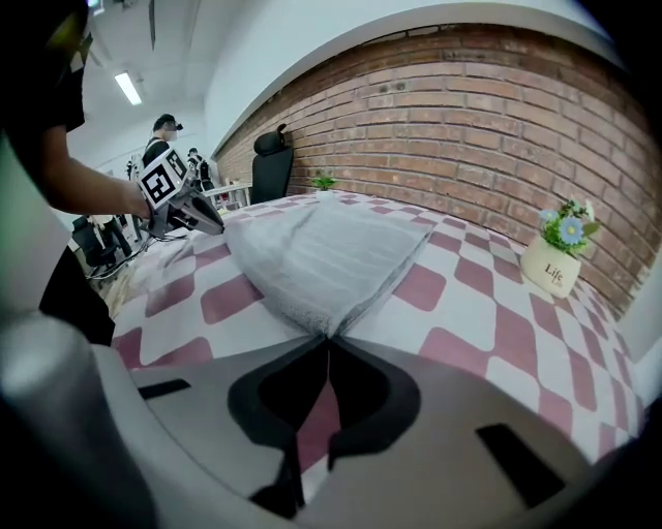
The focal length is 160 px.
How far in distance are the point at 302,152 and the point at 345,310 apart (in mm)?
1016

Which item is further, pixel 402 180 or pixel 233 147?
pixel 233 147

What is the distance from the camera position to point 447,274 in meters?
0.196

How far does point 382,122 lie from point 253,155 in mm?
1429

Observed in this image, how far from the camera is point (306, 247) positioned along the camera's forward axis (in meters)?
0.244

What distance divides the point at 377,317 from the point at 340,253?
0.113m

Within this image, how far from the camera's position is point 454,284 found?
0.177 metres

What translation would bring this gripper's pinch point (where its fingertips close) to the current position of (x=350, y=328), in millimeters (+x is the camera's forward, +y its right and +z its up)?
(32, 24, -9)

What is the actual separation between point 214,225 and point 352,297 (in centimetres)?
30.9

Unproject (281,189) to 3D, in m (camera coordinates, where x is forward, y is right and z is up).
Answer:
(0.860, -0.299, 0.432)

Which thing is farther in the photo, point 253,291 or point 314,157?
point 314,157

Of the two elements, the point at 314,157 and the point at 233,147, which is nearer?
the point at 314,157

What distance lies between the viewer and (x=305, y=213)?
0.354 meters

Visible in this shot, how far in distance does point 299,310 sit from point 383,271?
0.114 meters

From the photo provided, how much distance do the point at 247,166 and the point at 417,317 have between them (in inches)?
83.75

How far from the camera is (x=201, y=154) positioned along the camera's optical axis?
2.708m

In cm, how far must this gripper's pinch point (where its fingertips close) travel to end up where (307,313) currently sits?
4.2

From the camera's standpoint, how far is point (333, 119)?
23.45 inches

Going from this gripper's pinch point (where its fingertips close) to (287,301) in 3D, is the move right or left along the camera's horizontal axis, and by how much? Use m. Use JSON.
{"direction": "left", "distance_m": 0.039}

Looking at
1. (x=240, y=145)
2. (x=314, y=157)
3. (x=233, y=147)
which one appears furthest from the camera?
(x=233, y=147)

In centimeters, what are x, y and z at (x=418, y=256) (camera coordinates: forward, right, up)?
(23.3, 13.9, 0.8)

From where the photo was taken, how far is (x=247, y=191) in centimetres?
146.0

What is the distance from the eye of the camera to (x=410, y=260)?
0.220m

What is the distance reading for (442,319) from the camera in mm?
135

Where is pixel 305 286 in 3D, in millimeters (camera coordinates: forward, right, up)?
(172, -30, -28)

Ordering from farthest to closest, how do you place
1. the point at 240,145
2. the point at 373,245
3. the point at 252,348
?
the point at 240,145, the point at 373,245, the point at 252,348

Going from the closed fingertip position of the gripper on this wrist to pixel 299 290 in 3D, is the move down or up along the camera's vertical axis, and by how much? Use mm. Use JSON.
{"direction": "up", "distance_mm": 21}
